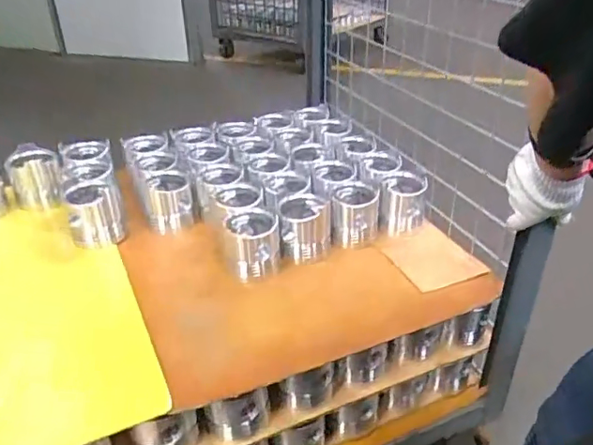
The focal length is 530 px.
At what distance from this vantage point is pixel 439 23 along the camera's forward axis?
81.4 cm

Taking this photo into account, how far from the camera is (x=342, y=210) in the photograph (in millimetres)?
829

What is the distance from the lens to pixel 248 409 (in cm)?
64.8

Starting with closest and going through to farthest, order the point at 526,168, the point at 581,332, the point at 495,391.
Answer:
1. the point at 526,168
2. the point at 581,332
3. the point at 495,391

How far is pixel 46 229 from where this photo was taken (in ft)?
2.980

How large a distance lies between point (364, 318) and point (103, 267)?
1.609 feet

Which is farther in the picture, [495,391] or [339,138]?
[339,138]

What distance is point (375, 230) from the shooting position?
858mm

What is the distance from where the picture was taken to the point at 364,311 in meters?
0.713

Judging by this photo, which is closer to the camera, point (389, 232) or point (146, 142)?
point (389, 232)

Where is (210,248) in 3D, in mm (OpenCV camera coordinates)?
(-137, 43, 866)

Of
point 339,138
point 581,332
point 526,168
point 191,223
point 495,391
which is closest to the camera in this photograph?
point 526,168

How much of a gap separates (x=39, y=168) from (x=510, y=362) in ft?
2.775

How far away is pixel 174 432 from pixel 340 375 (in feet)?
0.726

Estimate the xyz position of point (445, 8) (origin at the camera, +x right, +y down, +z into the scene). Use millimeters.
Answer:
(226, -322, 788)

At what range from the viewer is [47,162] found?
0.951 meters

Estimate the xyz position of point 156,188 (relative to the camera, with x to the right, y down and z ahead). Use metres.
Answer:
(-0.233, -0.057, 0.901)

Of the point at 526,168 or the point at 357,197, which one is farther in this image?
the point at 357,197

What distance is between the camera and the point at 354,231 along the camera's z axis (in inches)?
33.48

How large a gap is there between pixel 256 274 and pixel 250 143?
0.349 m

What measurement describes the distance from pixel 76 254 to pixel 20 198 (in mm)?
154

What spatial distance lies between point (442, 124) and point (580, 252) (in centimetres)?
32.7

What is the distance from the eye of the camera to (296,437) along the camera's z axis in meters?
0.732
